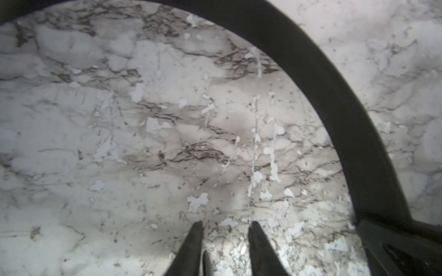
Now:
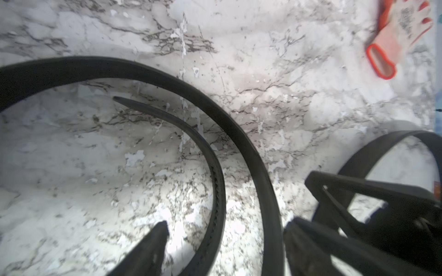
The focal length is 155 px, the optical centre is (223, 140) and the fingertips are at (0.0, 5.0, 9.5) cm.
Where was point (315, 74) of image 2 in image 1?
[431, 92]
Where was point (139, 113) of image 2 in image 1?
[205, 149]
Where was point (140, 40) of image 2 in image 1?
[212, 64]
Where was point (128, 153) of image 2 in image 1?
[191, 196]
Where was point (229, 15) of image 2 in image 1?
[314, 25]
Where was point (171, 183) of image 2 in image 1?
[236, 236]
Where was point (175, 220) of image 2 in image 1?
out of view
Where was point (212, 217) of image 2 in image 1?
out of view
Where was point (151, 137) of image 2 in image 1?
[217, 177]
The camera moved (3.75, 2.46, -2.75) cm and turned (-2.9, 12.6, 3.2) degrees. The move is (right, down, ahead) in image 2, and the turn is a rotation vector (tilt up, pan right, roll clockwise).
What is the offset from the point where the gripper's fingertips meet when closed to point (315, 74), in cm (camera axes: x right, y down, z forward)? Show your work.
In image 1: (431, 92)
Lens distortion: small
Corrected for the turn = (431, 92) rotated by (2.9, -12.6, -3.2) degrees = (356, 86)
Parallax in x = 356 - 315 = 41 px
Pixels from centre = 356 - 223 = 133 px
Depth = (focal length · move right - pixels from centre · move ahead) / parallax = (155 · 3.75 - 133 · (-2.75)) / 41 = (581.25 - (-365.75)) / 41 = 947 / 41 = 23.1 cm
Right of the camera ≈ 13.7 cm
Down from the camera ≈ -9.3 cm
Offset = (right, down, depth) - fingertips = (13.7, -9.3, 23.1) - (0.0, 5.0, 9.5) = (13.7, -14.3, 13.6) cm
Would closing now pinch that exact spot? no
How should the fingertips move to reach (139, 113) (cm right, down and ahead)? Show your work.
In image 1: (205, 149)
Lens distortion: small
Corrected for the turn = (205, 149) rotated by (2.9, -12.6, -3.2) degrees = (169, 143)
Parallax in x = 169 - 139 = 30 px
Pixels from centre = 169 - 223 = -54 px
Depth = (focal length · move right - pixels from centre · move ahead) / parallax = (155 · 3.75 - (-54) · (-2.75)) / 30 = (581.25 - 148.5) / 30 = 432.75 / 30 = 14.4 cm
Right of the camera ≈ -7.8 cm
Down from the camera ≈ -2.3 cm
Offset = (right, down, depth) - fingertips = (-7.8, -2.3, 14.4) - (0.0, 5.0, 9.5) = (-7.8, -7.3, 4.9) cm
Would closing now pinch that exact spot? no
